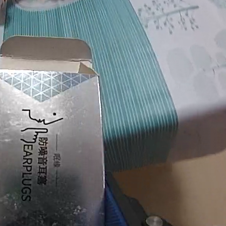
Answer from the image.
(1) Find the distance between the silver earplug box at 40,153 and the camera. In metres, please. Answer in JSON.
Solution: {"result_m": 0.105}
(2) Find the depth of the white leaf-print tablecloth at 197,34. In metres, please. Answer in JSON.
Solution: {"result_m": 0.309}
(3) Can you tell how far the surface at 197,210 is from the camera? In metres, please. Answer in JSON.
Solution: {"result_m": 0.787}
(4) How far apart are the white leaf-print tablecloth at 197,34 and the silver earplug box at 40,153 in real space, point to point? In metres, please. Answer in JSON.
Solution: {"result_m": 0.289}
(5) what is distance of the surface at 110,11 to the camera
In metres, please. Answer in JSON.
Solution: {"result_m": 0.350}
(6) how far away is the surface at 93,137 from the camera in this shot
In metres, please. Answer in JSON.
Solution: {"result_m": 0.114}
